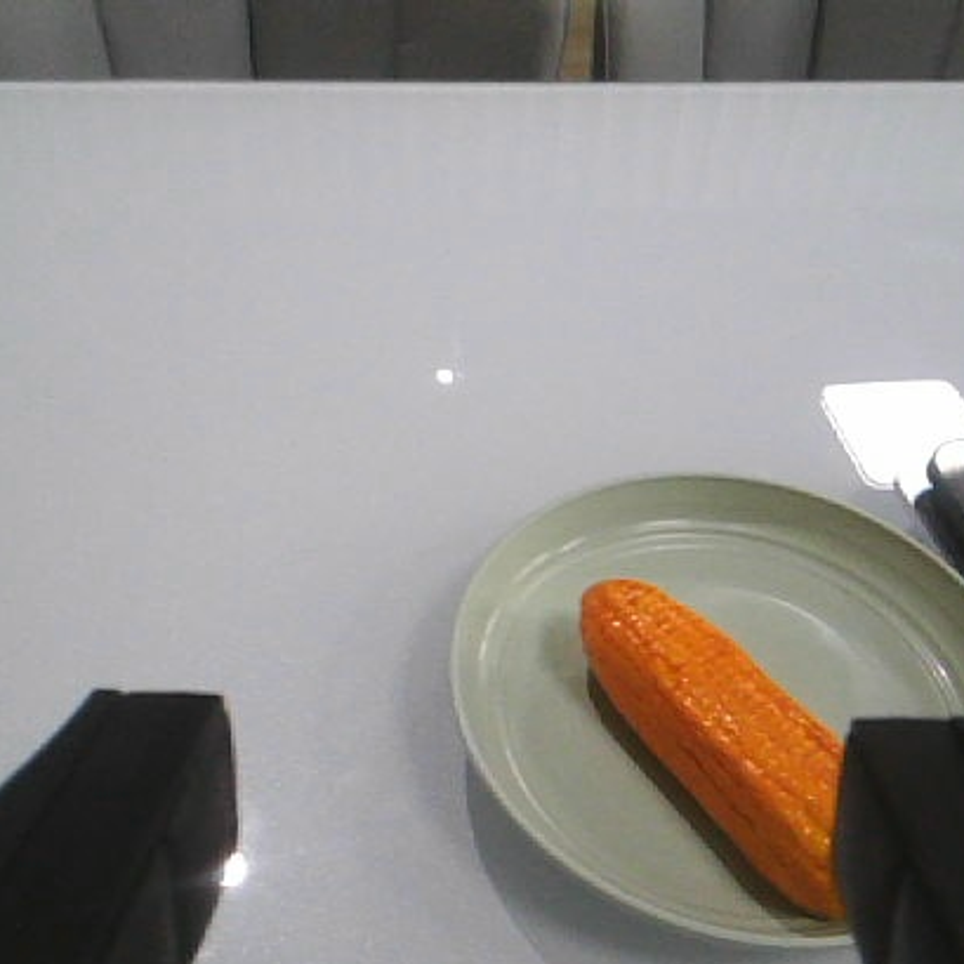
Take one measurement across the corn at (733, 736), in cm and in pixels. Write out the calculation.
Physical size: about 4.2 cm
Opposite edges: (682, 782), (784, 691)
Size in the image = sqrt((784 - 682)^2 + (782 - 691)^2) = 137 px
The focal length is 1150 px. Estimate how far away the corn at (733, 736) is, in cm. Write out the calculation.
Depth = focal length * physical size / size in the image = 1150 * 4.2 / 137 = 35.3 cm
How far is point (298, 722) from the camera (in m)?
0.392
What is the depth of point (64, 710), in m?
0.389
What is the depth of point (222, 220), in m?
0.631
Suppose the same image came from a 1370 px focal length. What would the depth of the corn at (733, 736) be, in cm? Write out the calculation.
Depth = focal length * physical size / size in the image = 1370 * 4.2 / 137 = 42.0 cm
